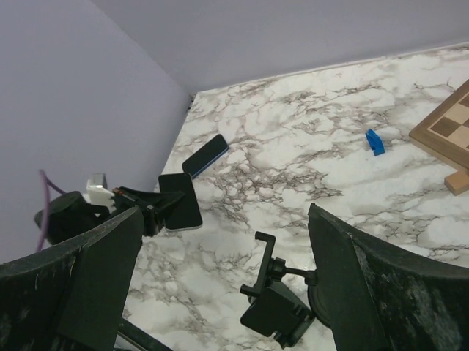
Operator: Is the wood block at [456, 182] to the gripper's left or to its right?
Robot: right
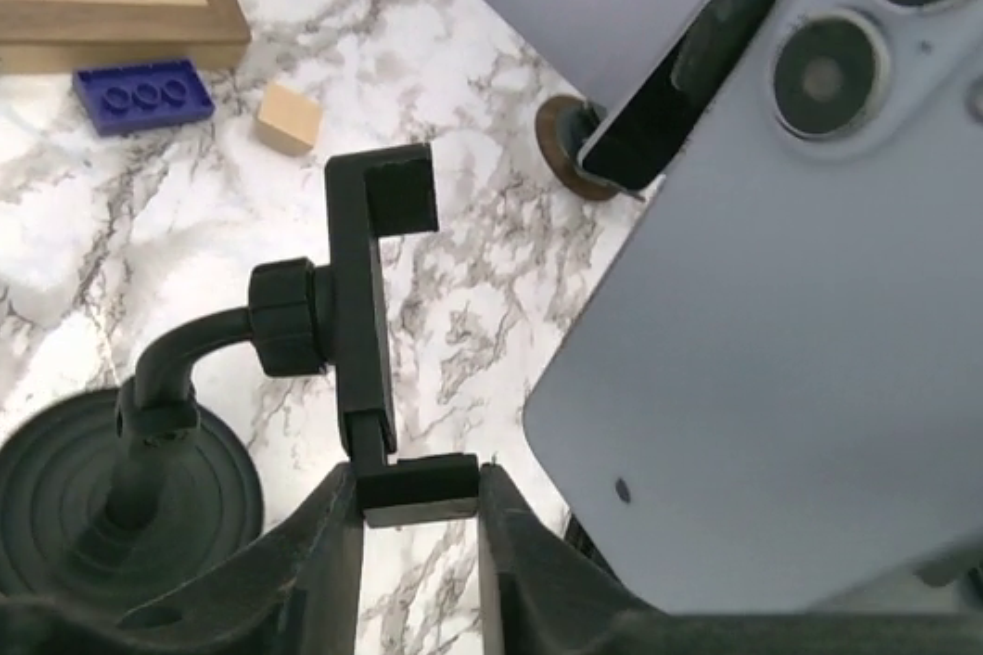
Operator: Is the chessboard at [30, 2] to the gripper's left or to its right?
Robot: left
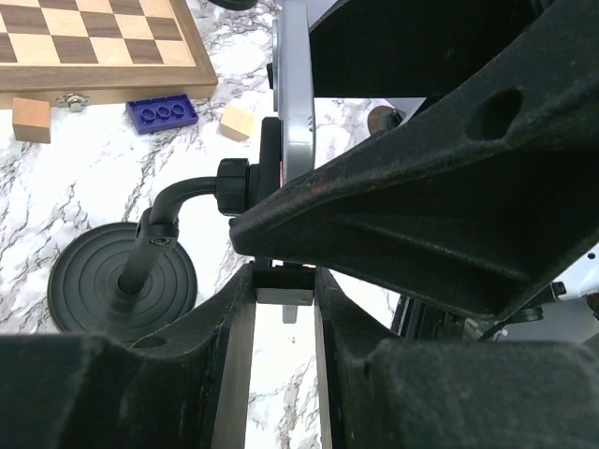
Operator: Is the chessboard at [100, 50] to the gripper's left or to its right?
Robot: left
